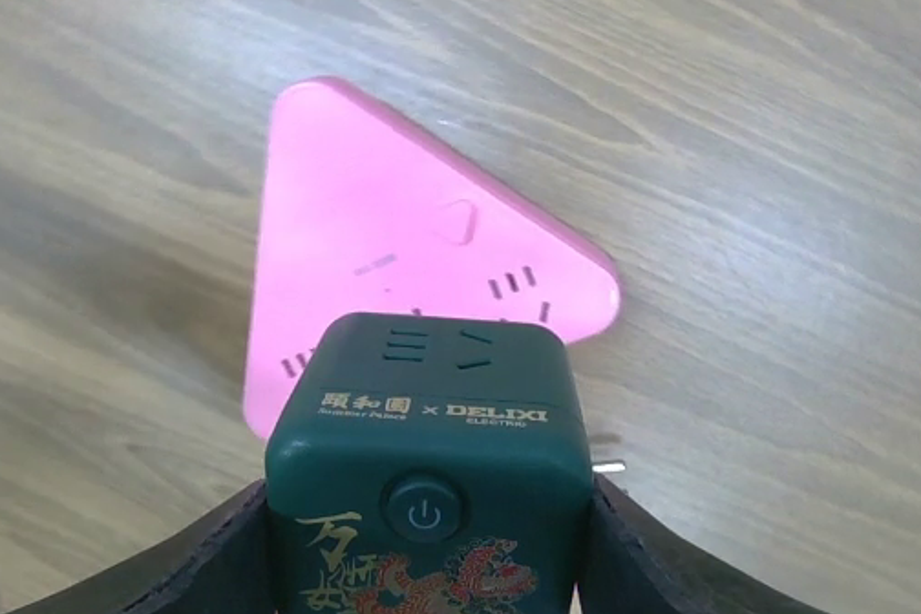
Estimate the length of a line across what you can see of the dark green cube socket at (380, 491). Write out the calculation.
Real span ≈ 5.5 cm
Edges: (267, 484), (588, 506)
Span in the image = √((588 - 267)² + (506 - 484)²) = 322 px
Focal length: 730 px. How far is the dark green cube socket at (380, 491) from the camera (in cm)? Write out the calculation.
Distance = focal length · real span / span in the image = 730 · 5.5 / 322 = 12.5 cm
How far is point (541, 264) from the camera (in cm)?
24.6
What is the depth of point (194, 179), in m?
0.295
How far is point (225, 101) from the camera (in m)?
0.285
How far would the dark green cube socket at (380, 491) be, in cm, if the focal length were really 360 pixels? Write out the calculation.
Distance = focal length · real span / span in the image = 360 · 5.5 / 322 = 6.1 cm
